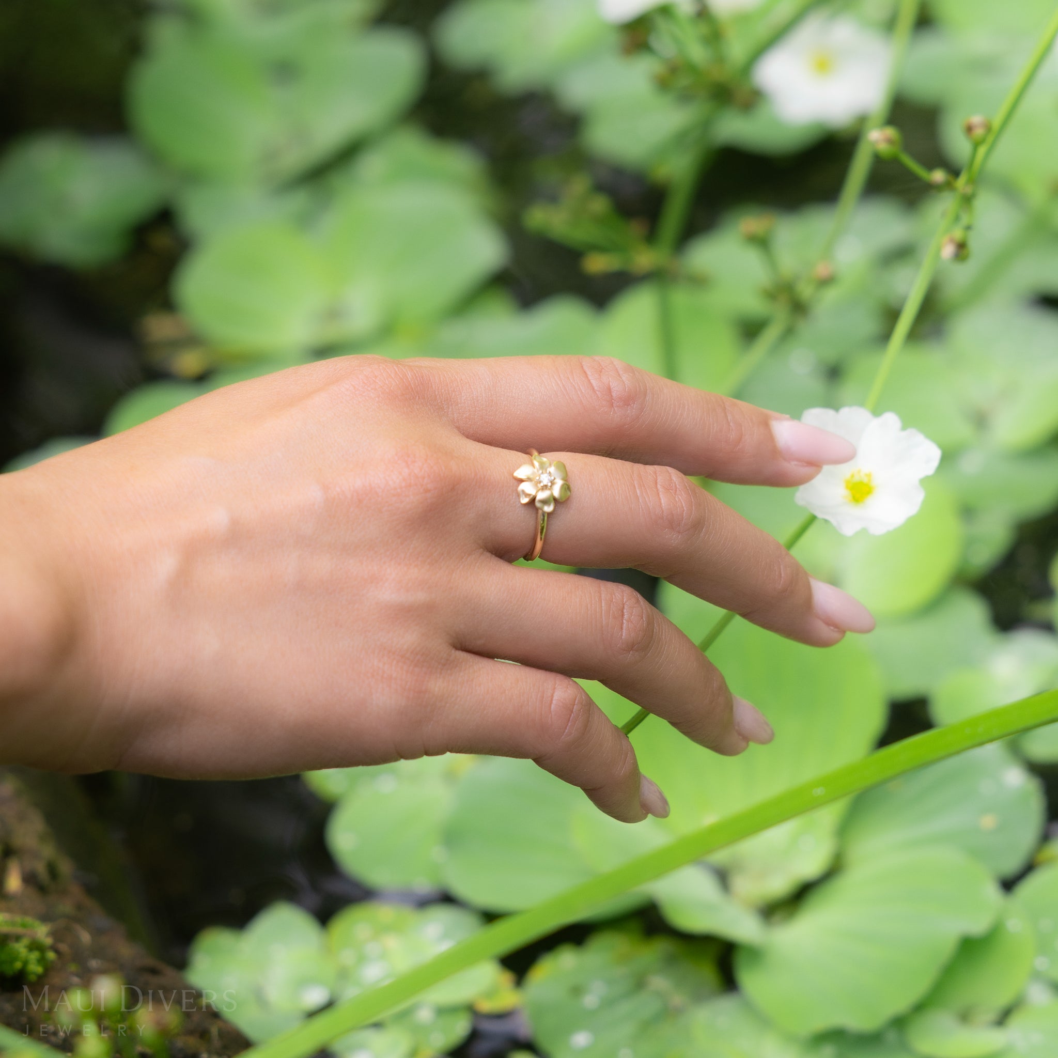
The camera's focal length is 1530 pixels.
Input: I need to know which is nearer the camera, the gold flower ring seen at (542, 492) or the lily pad seen at (869, 940).
Output: gold flower ring
Input: Guess how far the green leaf seen at (774, 766) is from the lens. Measure in cm. A rough figure will do. Just the number.
Output: 39
Input: Say how far the green leaf seen at (774, 766) is from the lily pad seen at (869, 940). Measure in cm. A rough figure will do. Just the number.
Output: 5
Input: what is distance of point (236, 745) to the camera
Measure in cm. A rough figure will do. Just the number.
Output: 29
Input: What's the depth of point (189, 727) in this frame in cm? A rough figure will do. Just the number.
Output: 28
Input: Distance of point (232, 899) relative to the gold flower ring seen at (542, 492) in cm? A rough figure will do. Just the number.
Output: 18
